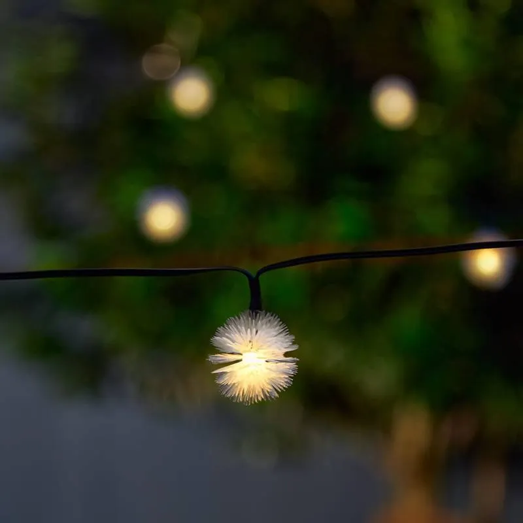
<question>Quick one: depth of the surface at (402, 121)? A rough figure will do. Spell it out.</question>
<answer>Sixty-two centimetres</answer>
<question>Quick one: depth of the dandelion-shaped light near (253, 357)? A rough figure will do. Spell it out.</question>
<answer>Forty-two centimetres</answer>
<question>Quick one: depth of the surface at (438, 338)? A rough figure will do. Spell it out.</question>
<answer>Sixty-two centimetres</answer>
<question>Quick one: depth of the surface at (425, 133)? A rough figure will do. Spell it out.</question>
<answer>Sixty-three centimetres</answer>
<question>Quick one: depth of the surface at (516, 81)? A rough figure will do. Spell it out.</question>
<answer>Sixty-three centimetres</answer>
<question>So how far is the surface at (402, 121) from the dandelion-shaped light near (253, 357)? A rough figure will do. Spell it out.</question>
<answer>Twenty-four centimetres</answer>
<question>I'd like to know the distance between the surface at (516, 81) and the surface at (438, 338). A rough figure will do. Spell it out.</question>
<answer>Fifteen centimetres</answer>
